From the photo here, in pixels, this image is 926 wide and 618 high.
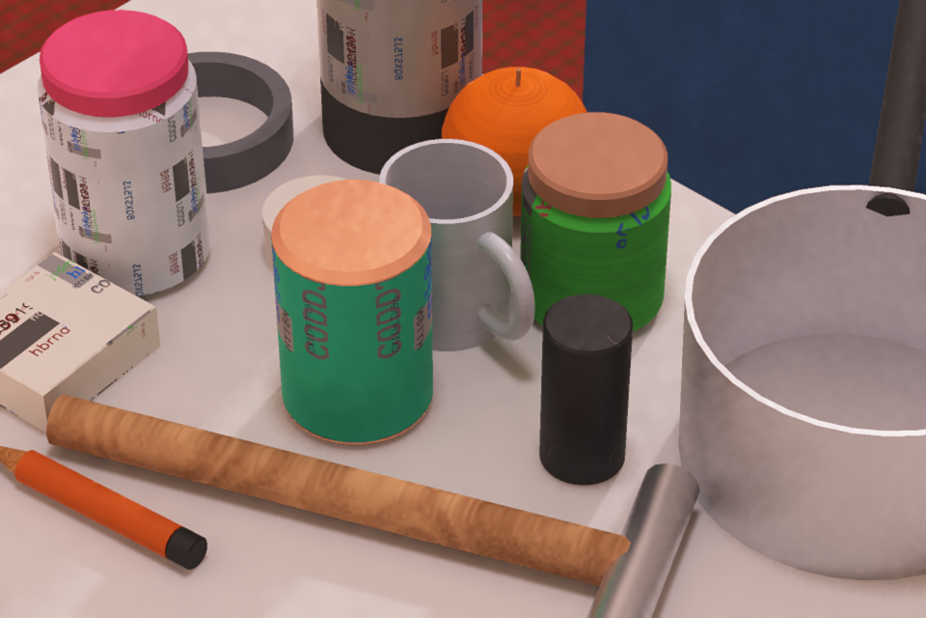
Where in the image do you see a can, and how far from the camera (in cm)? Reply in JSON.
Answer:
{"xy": [354, 310], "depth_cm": 114.7}

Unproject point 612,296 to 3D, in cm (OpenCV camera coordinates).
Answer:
(7.4, -0.6, 123.9)

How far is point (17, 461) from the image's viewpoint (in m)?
1.183

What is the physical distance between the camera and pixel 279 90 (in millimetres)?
1380

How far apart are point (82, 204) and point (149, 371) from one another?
0.089m

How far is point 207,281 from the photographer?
1.299m

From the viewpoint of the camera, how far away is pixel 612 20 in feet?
6.142

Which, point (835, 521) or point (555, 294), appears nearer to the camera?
point (835, 521)

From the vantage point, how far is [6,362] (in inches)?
47.77

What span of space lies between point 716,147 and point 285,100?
566 mm

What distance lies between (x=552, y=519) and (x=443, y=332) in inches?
5.75

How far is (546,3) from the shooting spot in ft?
8.831

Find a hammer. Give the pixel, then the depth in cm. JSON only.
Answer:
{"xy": [406, 504], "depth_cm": 114.9}

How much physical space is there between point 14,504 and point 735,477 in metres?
0.336

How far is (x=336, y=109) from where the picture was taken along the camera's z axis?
4.439 ft

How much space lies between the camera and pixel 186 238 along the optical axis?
127.6 centimetres

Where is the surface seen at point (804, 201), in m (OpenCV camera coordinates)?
(0.164, -0.051, 1.205)

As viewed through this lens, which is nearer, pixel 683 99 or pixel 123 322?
pixel 123 322

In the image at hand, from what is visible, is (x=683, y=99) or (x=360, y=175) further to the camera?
(x=683, y=99)
